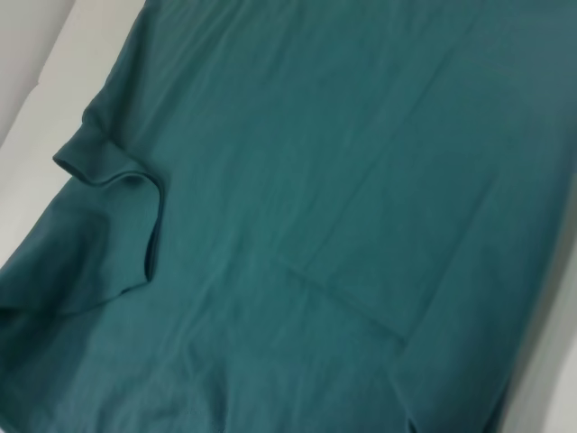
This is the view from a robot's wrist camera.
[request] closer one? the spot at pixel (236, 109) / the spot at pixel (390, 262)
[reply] From the camera's viewpoint, the closer of the spot at pixel (236, 109) and the spot at pixel (390, 262) is the spot at pixel (390, 262).
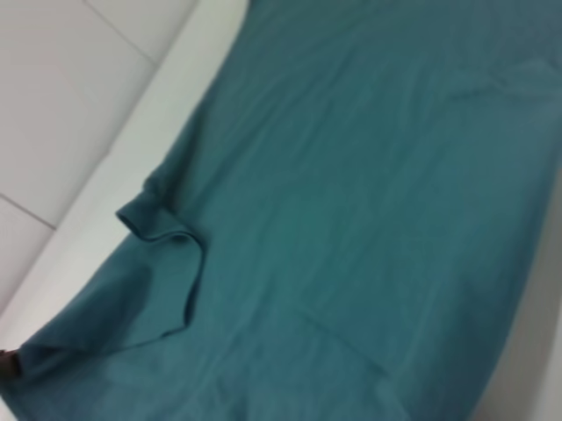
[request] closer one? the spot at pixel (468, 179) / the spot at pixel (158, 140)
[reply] From the camera's viewpoint, the closer of the spot at pixel (468, 179) and the spot at pixel (158, 140) is the spot at pixel (468, 179).
